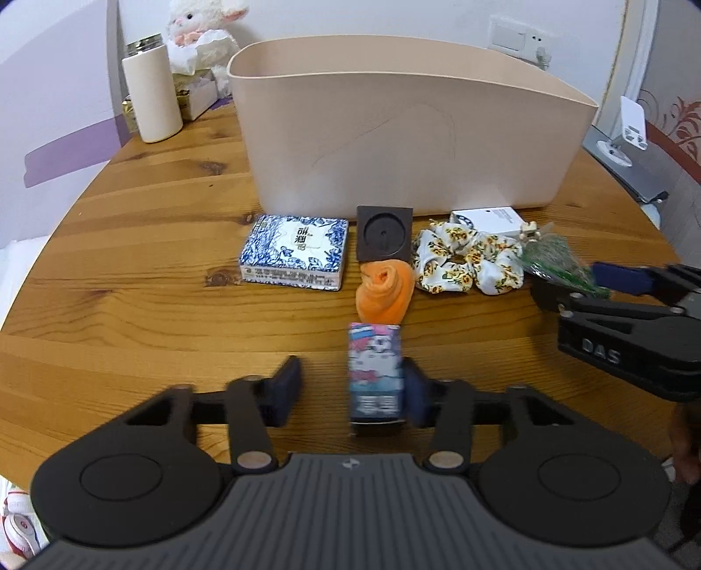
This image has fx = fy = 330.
The surface at (330, 134) — depth in meters? Leave out the unit. 0.169
Compare the surface at (163, 147) with the surface at (370, 225): which one is closer to the camera? surface at (370, 225)
Tell me how far into the scene the surface at (418, 278) sits, measured from the camera. [meters] Leave out the unit. 0.181
